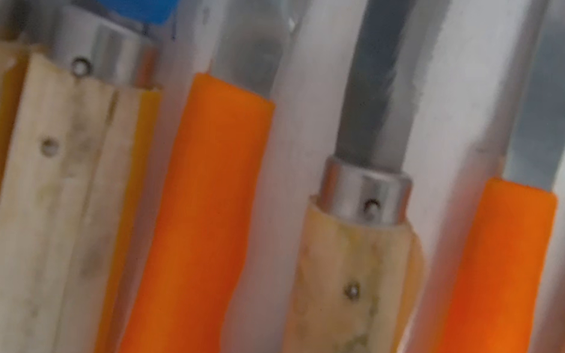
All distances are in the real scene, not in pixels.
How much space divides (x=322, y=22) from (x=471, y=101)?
3.5 cm

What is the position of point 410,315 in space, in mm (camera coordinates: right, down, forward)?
(27, 28, 91)

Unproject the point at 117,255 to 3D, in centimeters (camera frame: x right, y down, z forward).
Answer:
(-3.1, 1.3, 7.5)

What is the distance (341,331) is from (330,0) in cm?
5.6

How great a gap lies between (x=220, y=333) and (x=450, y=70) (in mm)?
72

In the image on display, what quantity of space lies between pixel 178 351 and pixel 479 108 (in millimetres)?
75

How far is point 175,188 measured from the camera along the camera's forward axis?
0.07 meters

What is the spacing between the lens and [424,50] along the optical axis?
0.244 ft

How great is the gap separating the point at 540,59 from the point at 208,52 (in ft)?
0.22

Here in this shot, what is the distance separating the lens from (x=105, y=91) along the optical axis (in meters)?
0.06

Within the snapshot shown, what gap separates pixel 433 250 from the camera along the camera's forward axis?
92 millimetres

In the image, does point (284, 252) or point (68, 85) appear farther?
point (284, 252)

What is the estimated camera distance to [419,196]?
0.09m

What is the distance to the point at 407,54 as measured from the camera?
0.238 ft

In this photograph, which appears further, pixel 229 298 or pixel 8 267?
pixel 229 298

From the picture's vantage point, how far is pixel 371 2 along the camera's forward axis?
71 mm

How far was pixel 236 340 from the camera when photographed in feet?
0.31

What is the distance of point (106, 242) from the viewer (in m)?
0.07

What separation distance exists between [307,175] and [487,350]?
1.93 inches

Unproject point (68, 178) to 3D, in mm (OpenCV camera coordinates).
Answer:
(-35, 0, 65)
